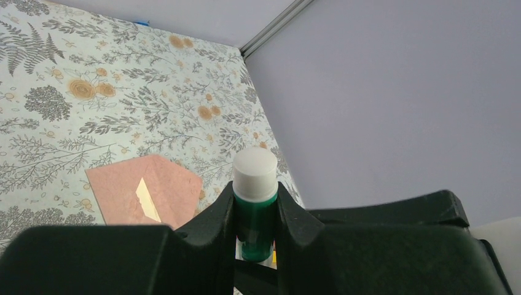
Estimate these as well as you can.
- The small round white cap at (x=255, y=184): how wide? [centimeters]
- 1.7 cm
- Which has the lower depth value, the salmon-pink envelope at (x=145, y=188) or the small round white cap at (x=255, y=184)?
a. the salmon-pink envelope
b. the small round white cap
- b.
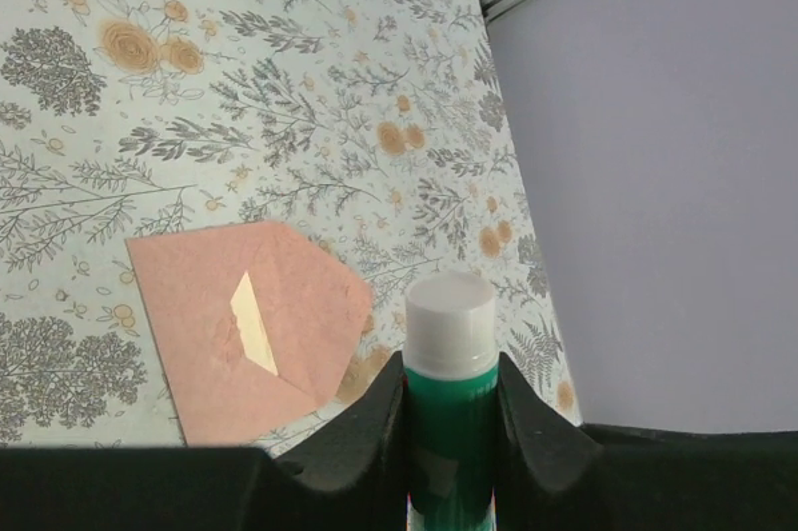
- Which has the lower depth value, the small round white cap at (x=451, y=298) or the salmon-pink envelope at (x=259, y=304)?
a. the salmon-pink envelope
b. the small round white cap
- b.
